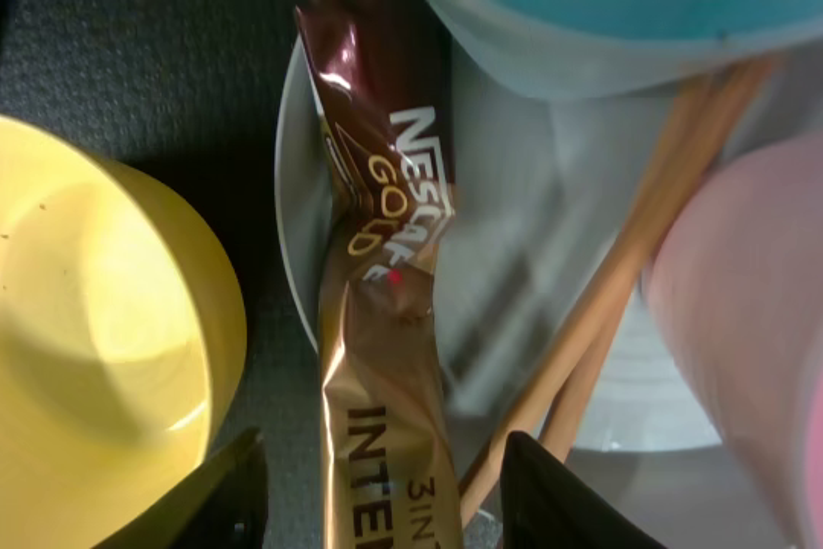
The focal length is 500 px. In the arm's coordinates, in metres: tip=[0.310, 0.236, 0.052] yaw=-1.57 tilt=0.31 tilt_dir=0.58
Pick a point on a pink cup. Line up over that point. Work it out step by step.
Pink cup: at (758, 273)
Spot straight below the gripper: (385, 426)
Offset right in the image ≈ 0.056 m
Offset up in the image ≈ 0.039 m
Image right, in the arm's axes = (cos(yaw), sin(yaw)) = (cos(-1.57), sin(-1.57)) = (0.001, -1.000)
Image up, in the arm's axes = (-sin(yaw), cos(yaw)) = (1.000, 0.001)
Move = offset right × image right + offset up × image up = 0.056 × (0.001, -1.000) + 0.039 × (1.000, 0.001) = (0.039, -0.056) m
Target = tip + move = (0.310, 0.236) + (0.039, -0.056) = (0.349, 0.180) m
Distance to move = √(0.039² + (-0.056)²) = 0.068 m
Lined up before the move (within 0.02 m)? 0.068 ≥ 0.02, so no
